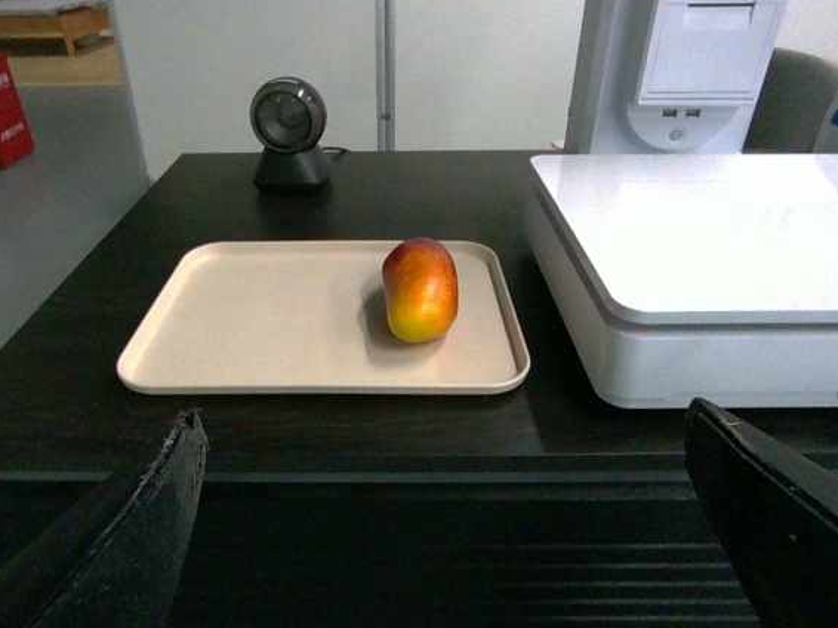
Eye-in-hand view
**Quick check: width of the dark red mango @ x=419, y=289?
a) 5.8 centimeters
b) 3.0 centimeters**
a

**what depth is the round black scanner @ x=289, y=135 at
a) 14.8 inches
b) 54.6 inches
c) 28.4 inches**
c

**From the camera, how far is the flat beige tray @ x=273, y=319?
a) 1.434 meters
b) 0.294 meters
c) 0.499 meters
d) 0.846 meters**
c

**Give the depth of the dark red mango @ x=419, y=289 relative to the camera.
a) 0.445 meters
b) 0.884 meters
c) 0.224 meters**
a

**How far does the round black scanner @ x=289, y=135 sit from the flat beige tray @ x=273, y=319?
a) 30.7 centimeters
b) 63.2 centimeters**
a

